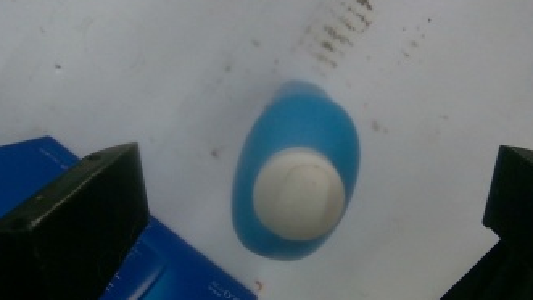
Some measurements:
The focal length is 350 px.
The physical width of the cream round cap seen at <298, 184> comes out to 3.2 centimeters.
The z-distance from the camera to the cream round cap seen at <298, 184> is 11.8 centimeters.
